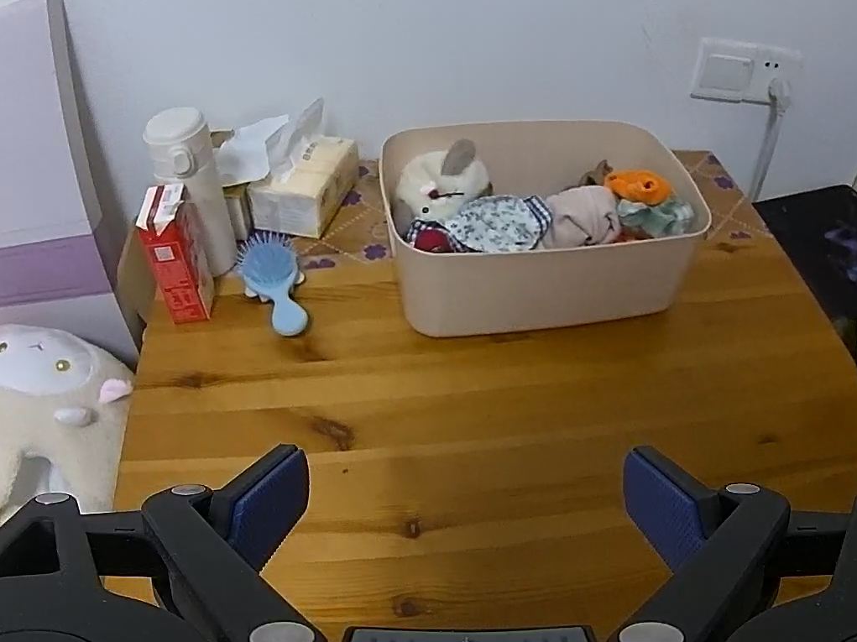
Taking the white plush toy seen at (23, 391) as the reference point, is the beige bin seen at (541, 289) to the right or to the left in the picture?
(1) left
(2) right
(2) right
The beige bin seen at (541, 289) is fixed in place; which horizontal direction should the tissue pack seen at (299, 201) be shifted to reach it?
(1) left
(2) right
(2) right
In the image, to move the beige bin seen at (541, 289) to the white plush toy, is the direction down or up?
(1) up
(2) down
(2) down
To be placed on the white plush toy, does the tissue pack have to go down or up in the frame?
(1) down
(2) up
(1) down
